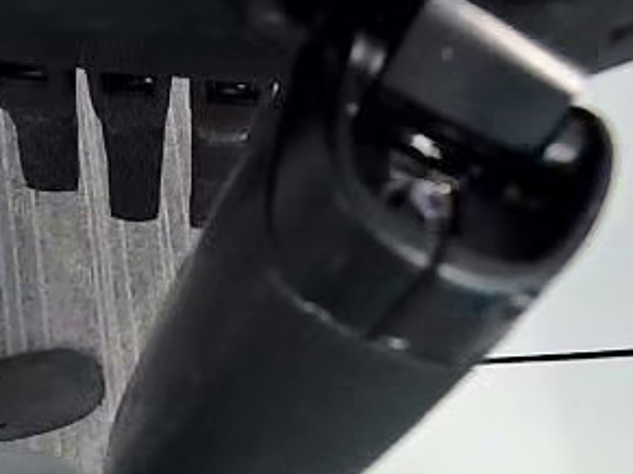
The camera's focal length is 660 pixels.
The surface at <199, 266> has a depth from the camera of 6.4 centimeters.
The estimated depth of the surface at <61, 283> from the camera is 57.9 centimeters.
The surface at <61, 283> and the surface at <33, 366> sit about 7.9 centimeters from each other.
The surface at <146, 307> appears at a camera distance of 60.9 centimeters.
The estimated depth of the surface at <33, 366> from the camera is 54.0 centimeters.
distance from the surface at <146, 307> to the surface at <68, 235> is roughly 9.9 centimeters
